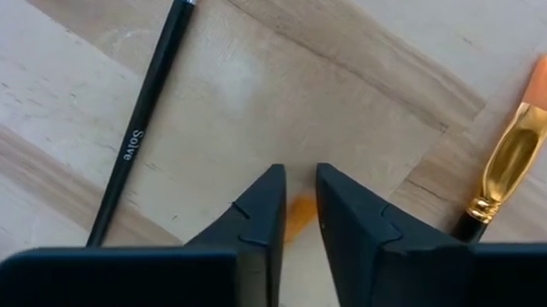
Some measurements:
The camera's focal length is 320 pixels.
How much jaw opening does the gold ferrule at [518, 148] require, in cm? About 1 cm.
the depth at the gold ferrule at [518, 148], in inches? About 4 in.
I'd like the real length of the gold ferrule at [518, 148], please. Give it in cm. About 4 cm.
